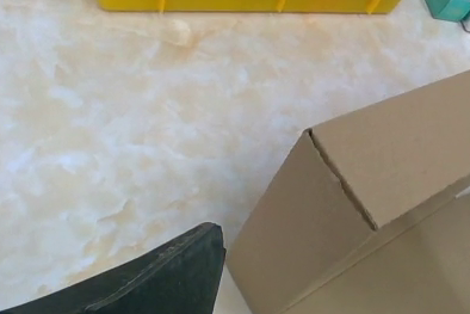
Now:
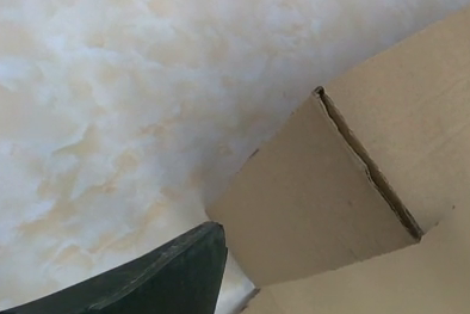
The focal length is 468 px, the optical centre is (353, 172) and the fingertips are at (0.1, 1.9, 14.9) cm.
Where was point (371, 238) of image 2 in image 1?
[344, 238]
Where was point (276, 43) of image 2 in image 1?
[278, 140]
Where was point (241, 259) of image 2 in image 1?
[249, 296]
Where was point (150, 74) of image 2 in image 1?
[177, 163]
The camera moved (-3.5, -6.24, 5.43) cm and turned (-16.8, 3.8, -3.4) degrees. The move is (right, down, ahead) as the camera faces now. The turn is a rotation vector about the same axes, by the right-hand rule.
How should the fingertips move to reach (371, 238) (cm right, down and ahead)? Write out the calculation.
Match in image 1: (344, 238)
Lens distortion: small
With the camera's turn undone = (344, 238) rotated by (16.8, -3.8, 3.4) degrees = (313, 98)
Disparity in y = 98 - 238 = -140 px
Pixels from centre = 98 - 172 = -74 px
Depth = (focal length * move down - pixels from centre * move ahead) / disparity = (468 * (-6.24) - (-74) * 5.43) / (-140) = (-2920.32 - (-401.82)) / (-140) = -2518.5 / (-140) = 18.0 cm
Right of the camera = (x - centre x) * depth / focal length = (371 - 353) * 18.0 / 468 = 0.7 cm
Down from the camera = (y - centre y) * depth / focal length = (238 - 172) * 18.0 / 468 = 2.5 cm
Offset = (right, down, depth) - fingertips = (0.7, 2.5, 18.0) - (0.1, 1.9, 14.9) = (0.6, 0.6, 3.1) cm
Would the fingertips close on that exact spot? no
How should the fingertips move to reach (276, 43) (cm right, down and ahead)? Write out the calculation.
Match in image 1: (278, 140)
Lens distortion: small
With the camera's turn undone = (278, 140) rotated by (16.8, -3.8, 3.4) degrees = (246, -12)
Disparity in y = -12 - 43 = -55 px
Pixels from centre = -12 - 172 = -184 px
Depth = (focal length * move down - pixels from centre * move ahead) / disparity = (468 * (-6.24) - (-184) * 5.43) / (-55) = (-2920.32 - (-999.12)) / (-55) = -1921.2 / (-55) = 34.9 cm
Right of the camera = (x - centre x) * depth / focal length = (276 - 353) * 34.9 / 468 = -5.7 cm
Down from the camera = (y - centre y) * depth / focal length = (43 - 172) * 34.9 / 468 = -9.6 cm
Offset = (right, down, depth) - fingertips = (-5.7, -9.6, 34.9) - (0.1, 1.9, 14.9) = (-5.8, -11.5, 20.0) cm
Would the fingertips close on that exact spot? no
